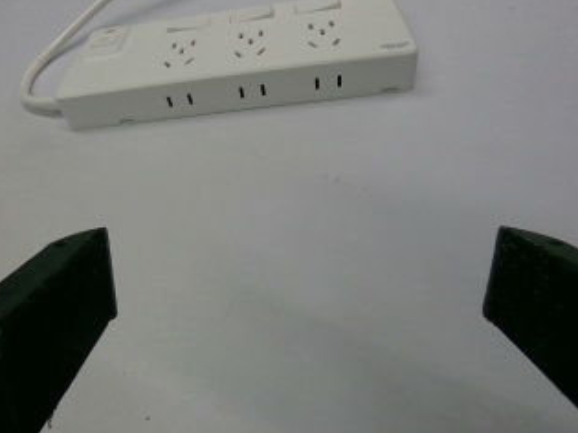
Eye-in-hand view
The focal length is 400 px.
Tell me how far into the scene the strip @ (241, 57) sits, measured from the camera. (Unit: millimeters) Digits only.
232
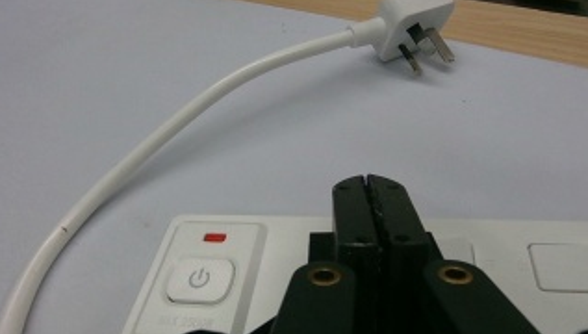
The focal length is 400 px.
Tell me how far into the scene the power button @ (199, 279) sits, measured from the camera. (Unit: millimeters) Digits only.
111
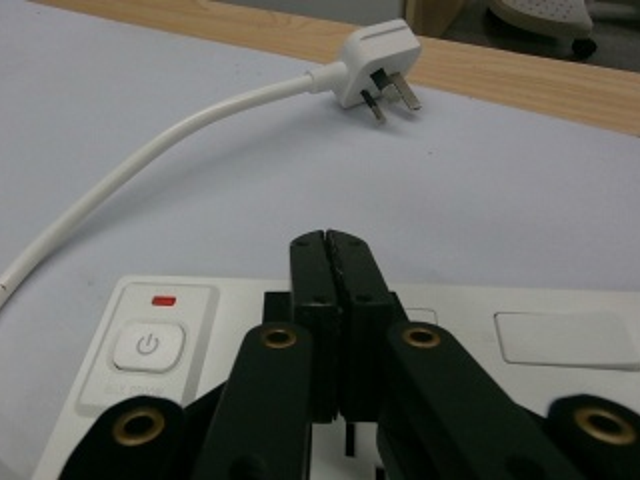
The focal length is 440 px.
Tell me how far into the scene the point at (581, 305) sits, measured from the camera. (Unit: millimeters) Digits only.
114
